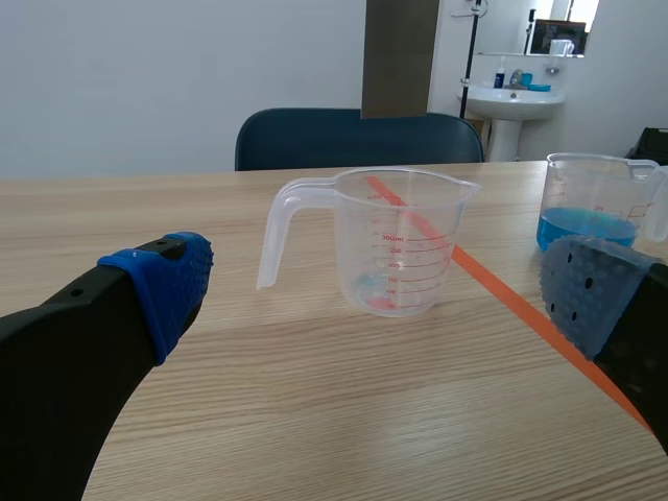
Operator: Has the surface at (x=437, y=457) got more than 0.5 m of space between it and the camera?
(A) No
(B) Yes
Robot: (A)
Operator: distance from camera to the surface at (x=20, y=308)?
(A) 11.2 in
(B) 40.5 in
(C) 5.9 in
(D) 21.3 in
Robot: (A)
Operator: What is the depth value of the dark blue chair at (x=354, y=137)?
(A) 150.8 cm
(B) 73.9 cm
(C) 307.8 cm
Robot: (B)
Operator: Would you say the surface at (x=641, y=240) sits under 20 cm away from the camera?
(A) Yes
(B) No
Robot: (B)
